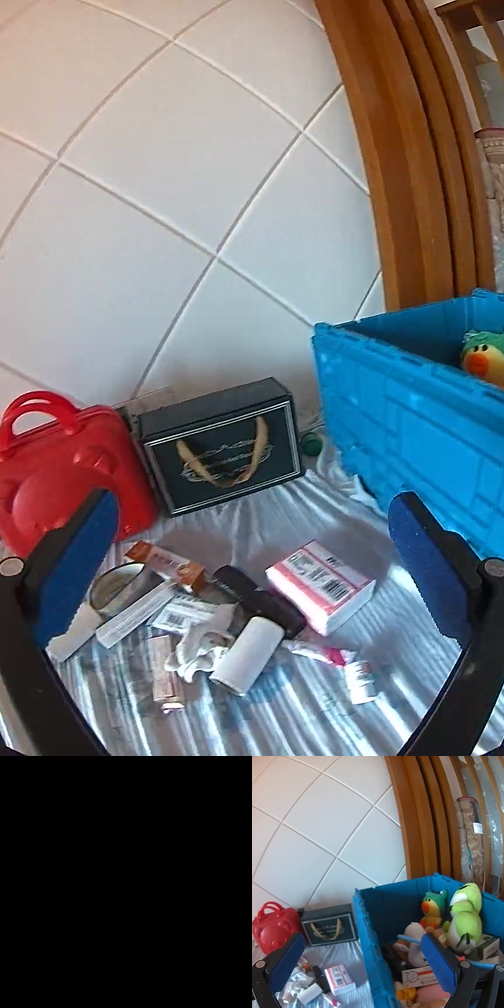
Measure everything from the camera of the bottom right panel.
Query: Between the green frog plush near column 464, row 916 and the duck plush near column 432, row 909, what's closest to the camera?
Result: The green frog plush.
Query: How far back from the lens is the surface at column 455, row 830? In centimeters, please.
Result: Roughly 93.0cm.
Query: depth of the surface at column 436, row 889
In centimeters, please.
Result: Roughly 63.8cm.
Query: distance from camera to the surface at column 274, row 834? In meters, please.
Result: Roughly 0.665m.
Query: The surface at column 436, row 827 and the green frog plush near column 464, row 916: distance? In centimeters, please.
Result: Roughly 77.1cm.
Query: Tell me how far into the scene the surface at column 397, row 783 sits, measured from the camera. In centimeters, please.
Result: Roughly 75.1cm.
